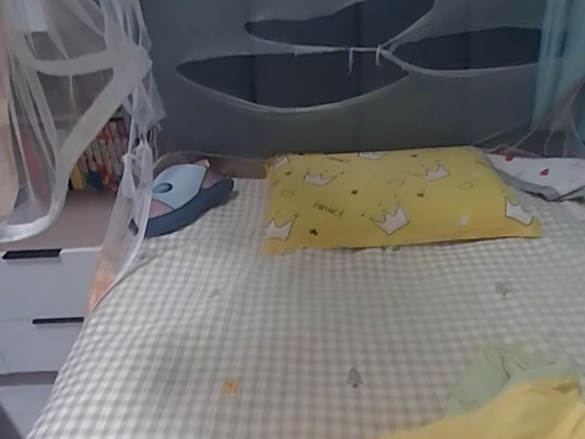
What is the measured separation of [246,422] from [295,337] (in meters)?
0.197

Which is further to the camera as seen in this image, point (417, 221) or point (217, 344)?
point (417, 221)

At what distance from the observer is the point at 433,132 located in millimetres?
1300

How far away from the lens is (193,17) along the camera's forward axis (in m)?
0.988

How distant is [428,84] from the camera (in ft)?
3.617

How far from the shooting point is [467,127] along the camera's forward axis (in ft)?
4.261

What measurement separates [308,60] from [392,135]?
344 millimetres

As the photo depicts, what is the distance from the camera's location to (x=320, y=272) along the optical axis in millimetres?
1059

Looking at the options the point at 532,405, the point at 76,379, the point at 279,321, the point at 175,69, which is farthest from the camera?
the point at 175,69

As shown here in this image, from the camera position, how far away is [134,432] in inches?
28.30

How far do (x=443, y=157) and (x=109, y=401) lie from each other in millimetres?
973

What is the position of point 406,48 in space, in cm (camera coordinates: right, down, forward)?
(23.4, -35.0, 95.7)

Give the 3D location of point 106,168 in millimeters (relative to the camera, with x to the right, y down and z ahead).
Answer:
(-559, -153, 1399)

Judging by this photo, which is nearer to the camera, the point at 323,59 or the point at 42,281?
the point at 323,59

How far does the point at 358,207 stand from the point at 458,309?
0.332 meters

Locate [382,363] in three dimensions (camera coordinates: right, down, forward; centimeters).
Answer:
(16.3, 25.9, 84.1)

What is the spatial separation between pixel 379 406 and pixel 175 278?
20.31 inches

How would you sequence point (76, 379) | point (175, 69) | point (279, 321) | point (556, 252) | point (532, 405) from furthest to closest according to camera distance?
1. point (175, 69)
2. point (556, 252)
3. point (279, 321)
4. point (76, 379)
5. point (532, 405)

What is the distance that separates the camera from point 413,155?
127.3cm

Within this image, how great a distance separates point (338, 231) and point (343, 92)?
14.51 inches

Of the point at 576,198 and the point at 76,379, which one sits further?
the point at 576,198

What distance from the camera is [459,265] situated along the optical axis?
1.039m

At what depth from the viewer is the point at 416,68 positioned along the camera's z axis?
3.390 ft
